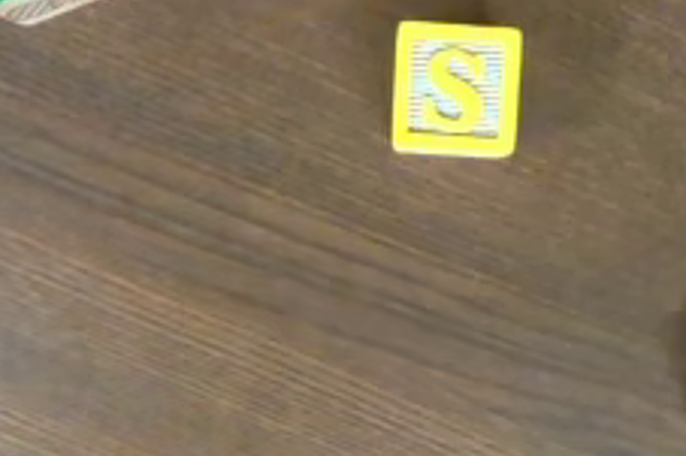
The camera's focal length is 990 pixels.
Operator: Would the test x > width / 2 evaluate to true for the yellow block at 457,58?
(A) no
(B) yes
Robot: (B) yes
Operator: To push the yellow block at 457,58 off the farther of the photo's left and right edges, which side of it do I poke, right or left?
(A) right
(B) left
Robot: (A) right
